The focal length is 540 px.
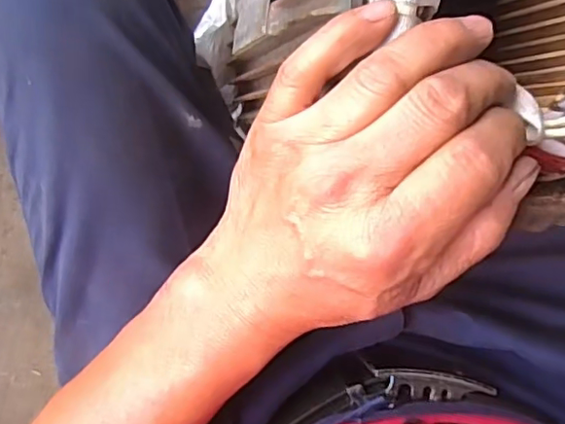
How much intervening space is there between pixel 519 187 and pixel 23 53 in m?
0.24

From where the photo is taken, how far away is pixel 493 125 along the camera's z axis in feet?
0.67

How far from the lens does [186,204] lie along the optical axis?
12.65 inches

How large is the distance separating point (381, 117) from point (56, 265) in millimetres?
217

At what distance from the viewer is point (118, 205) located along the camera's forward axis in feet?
0.99

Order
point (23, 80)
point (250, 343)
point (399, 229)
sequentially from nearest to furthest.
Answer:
point (399, 229) < point (250, 343) < point (23, 80)

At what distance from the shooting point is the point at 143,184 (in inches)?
12.03

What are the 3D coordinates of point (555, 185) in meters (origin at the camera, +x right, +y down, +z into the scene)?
(0.114, -0.013, 0.268)

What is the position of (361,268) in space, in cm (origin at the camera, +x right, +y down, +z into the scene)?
(2.5, 1.9, 19.9)

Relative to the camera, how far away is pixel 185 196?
32.1cm

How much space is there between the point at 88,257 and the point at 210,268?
0.09m

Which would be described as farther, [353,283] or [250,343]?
[250,343]

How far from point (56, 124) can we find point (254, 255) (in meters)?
0.14

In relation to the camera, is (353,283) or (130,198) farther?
(130,198)

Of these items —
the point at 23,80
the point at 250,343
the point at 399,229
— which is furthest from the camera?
the point at 23,80

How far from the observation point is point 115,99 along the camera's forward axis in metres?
0.29

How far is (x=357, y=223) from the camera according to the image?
0.644 feet

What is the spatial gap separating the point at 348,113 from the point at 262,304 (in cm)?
9.2

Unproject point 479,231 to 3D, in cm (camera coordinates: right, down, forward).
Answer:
(6.7, 0.6, 21.6)

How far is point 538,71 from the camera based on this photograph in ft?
1.01

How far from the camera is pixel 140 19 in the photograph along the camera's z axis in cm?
29.1
